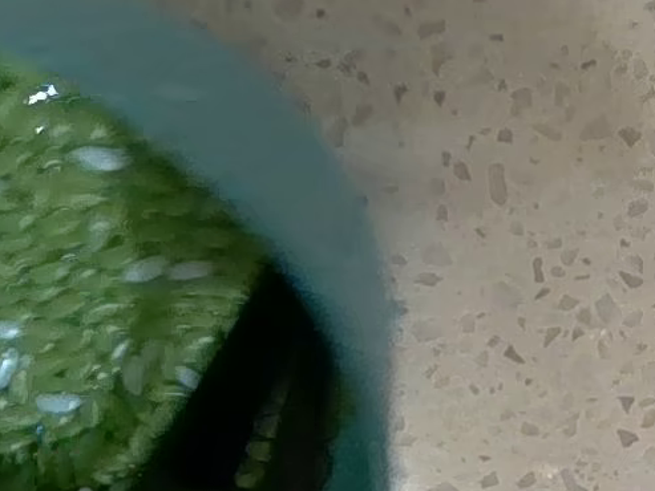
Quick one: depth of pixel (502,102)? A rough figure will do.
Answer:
Depth: 13 cm.
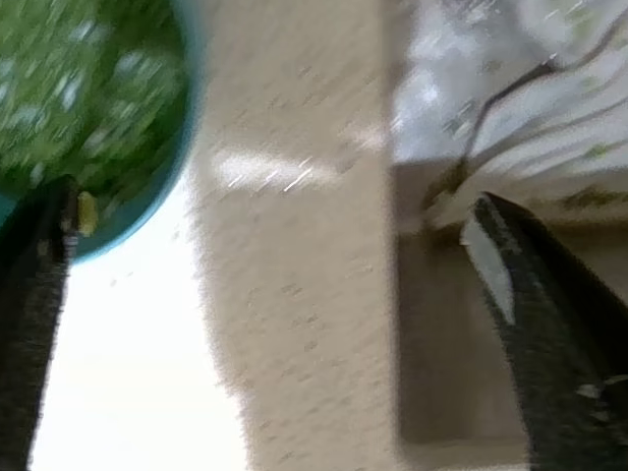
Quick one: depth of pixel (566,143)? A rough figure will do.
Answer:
Depth: 41 cm.
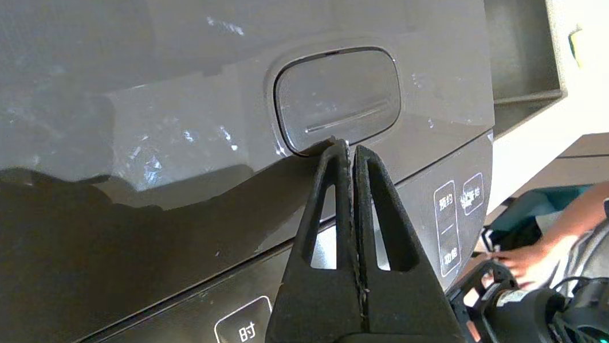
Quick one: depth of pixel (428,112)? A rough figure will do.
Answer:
Depth: 18 cm.
